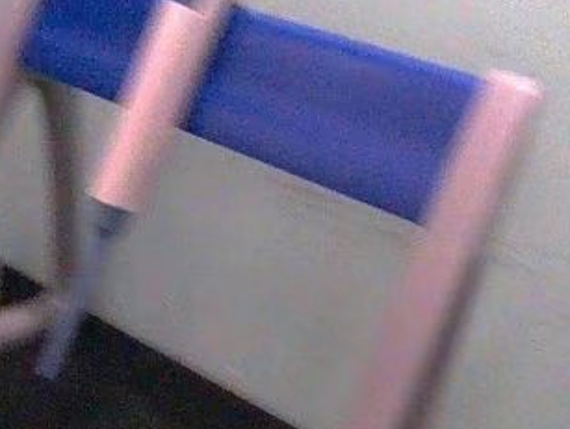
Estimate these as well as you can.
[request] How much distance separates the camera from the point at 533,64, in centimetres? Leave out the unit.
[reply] 40.9
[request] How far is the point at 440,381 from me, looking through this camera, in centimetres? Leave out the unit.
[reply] 41.7
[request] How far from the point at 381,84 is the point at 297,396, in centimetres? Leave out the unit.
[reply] 26.1
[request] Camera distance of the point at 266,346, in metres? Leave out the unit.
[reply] 0.518
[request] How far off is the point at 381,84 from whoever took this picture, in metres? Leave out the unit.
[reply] 0.332
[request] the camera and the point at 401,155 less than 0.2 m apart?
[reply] no
